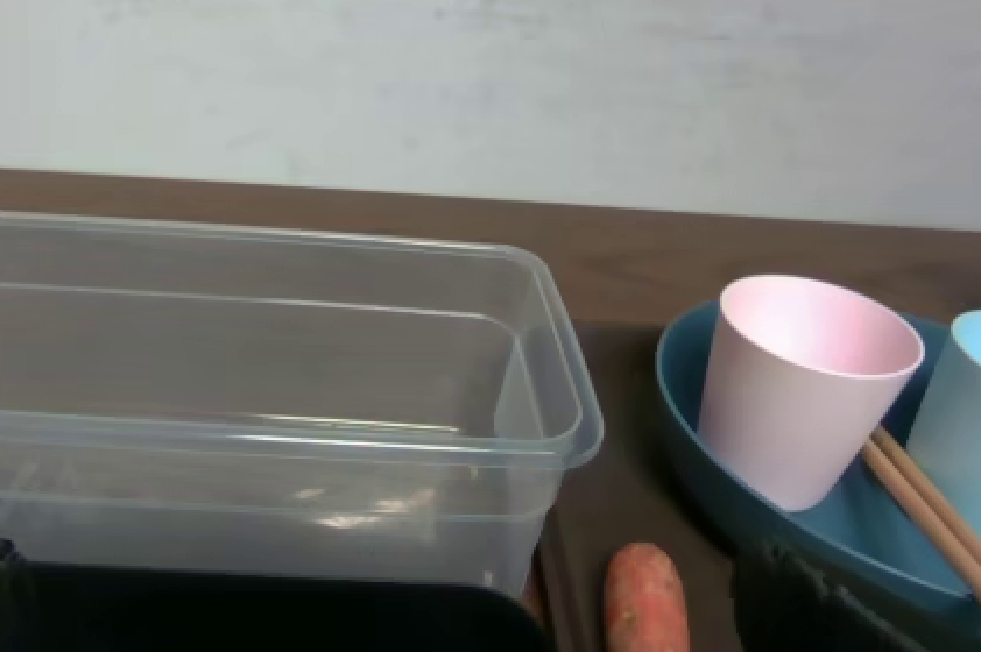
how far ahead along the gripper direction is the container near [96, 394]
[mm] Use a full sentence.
Along the tool axis, the container near [96, 394] sits beyond the tool tip by 235 millimeters.

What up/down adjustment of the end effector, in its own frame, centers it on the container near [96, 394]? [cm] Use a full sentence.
The up/down move of the end effector in its own frame that lines it up with the container near [96, 394] is 12.2 centimeters down.

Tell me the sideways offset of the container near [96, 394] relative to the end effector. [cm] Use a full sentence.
The horizontal offset in the image from the tool tip to the container near [96, 394] is 13.6 centimeters to the left.

